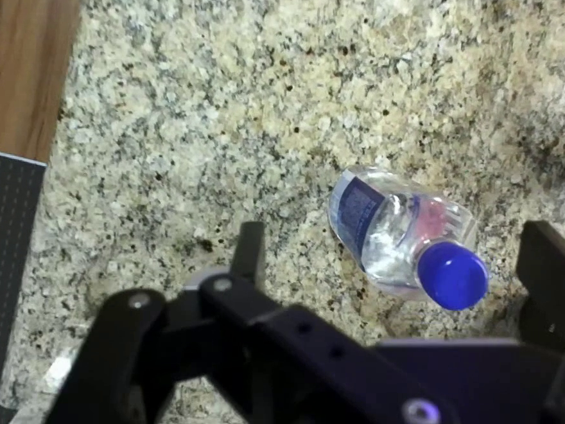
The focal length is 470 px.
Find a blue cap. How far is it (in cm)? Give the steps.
Pixel: (451, 267)
Endpoints: (426, 249), (478, 301)
Apparent size = sqrt((478 - 426)^2 + (301 - 249)^2) = 74 px
Actual size: about 3.4 cm
Depth = focal length * actual size / apparent size = 470 * 3.4 / 74 = 21.6 cm
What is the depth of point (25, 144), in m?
1.14
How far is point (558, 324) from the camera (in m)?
0.14
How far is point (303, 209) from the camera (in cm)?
39.2
